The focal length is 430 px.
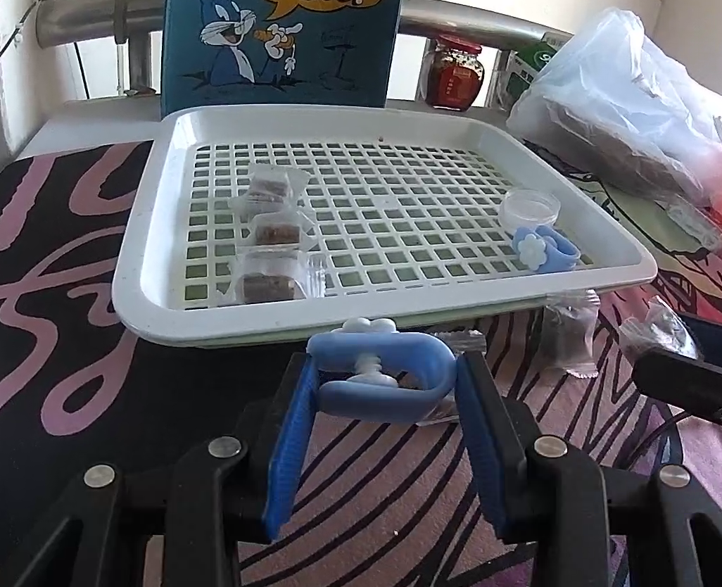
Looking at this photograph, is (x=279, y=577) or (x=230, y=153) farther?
(x=230, y=153)

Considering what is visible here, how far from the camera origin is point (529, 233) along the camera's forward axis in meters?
0.251

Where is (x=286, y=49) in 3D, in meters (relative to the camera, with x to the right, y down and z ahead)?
(-0.083, -0.256, 0.401)

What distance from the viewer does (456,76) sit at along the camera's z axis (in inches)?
20.12

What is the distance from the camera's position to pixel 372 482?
15.4cm

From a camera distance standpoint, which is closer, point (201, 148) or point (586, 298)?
point (586, 298)

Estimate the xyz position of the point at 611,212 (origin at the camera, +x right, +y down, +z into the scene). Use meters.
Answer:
(0.243, -0.074, 0.364)

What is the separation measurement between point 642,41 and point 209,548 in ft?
1.729

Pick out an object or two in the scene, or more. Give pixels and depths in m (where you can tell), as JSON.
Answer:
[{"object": "white tray", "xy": [155, 274], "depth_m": 0.184}, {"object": "blue clip", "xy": [381, 376], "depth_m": 0.119}, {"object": "red-lidded jar", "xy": [454, 74], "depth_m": 0.509}, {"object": "clear plastic bag", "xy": [627, 112]}, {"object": "clear round lid", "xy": [532, 207]}]

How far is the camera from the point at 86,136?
33.8 centimetres

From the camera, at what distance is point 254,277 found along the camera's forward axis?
18.6 cm

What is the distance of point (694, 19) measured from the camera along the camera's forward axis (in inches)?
57.42

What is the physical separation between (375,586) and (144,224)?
18.5 centimetres

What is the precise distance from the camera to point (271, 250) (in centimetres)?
20.1

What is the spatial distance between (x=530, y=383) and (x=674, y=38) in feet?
8.687

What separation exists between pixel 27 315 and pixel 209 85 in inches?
12.43

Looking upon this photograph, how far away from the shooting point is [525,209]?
0.905 feet

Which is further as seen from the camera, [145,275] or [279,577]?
[145,275]
